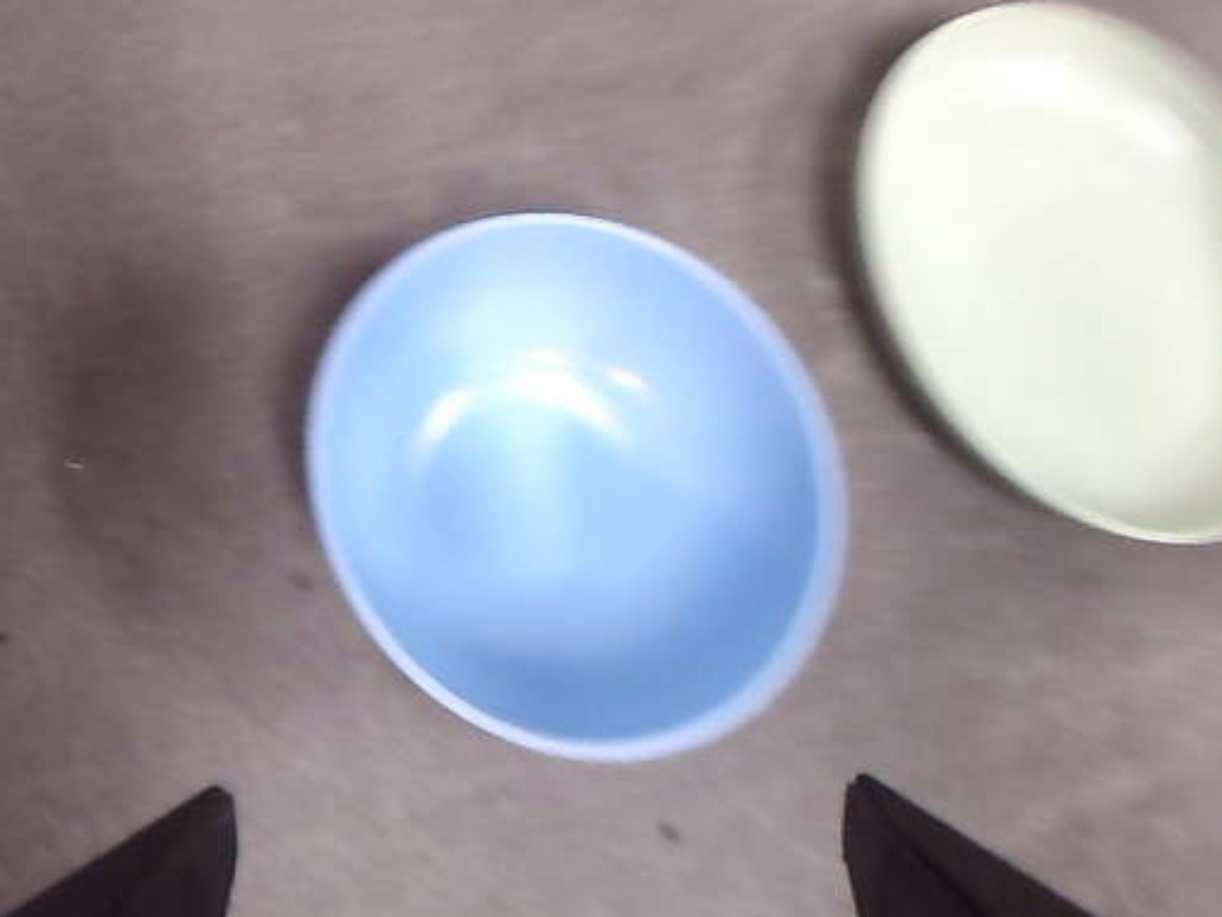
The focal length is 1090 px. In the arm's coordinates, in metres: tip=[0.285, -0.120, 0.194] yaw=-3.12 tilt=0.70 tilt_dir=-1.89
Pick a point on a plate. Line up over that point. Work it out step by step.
Plate: pixel (1076, 262)
Going straight down, the gripper lands at: (369, 852)
Gap right in the picture: about 0.250 m
Gap up in the picture: about 0.210 m
Picture right, in the arm's axes = (cos(yaw), sin(yaw)) = (cos(-3.12), sin(-3.12)) = (-1.000, -0.022)
Picture up, in the arm's axes = (-sin(yaw), cos(yaw)) = (0.022, -1.000)
Move = gap right * picture right + gap up * picture up = 0.250 * (-1.000, -0.022) + 0.210 * (0.022, -1.000) = (-0.245, -0.215) m
Goal = tip + move = (0.285, -0.120) + (-0.245, -0.215) = (0.040, -0.335) m
Length of the move = sqrt((-0.245)^2 + (-0.215)^2) = 0.326 m
Lined up to begin with (within 0.02 m)? 0.326 >= 0.02, so no
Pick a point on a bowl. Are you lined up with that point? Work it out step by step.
Bowl: pixel (574, 483)
Going straight down, the gripper lands at: (369, 852)
Gap right in the picture: about 0.053 m
Gap up in the picture: about 0.102 m
Picture right, in the arm's axes = (cos(yaw), sin(yaw)) = (cos(-3.12), sin(-3.12)) = (-1.000, -0.022)
Picture up, in the arm's axes = (-sin(yaw), cos(yaw)) = (0.022, -1.000)
Move = gap right * picture right + gap up * picture up = 0.053 * (-1.000, -0.022) + 0.102 * (0.022, -1.000) = (-0.051, -0.103) m
Goal = tip + move = (0.285, -0.120) + (-0.051, -0.103) = (0.234, -0.223) m
Length of the move = sqrt((-0.051)^2 + (-0.103)^2) = 0.115 m
Lined up (within 0.02 m)? 0.115 >= 0.02, so no
